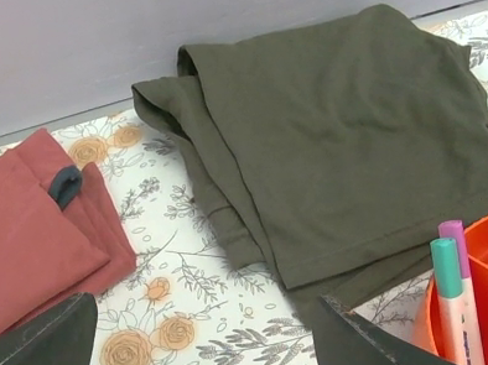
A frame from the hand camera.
Sideways adjustment for the teal cap at (444, 248)?
4.9 in to the right
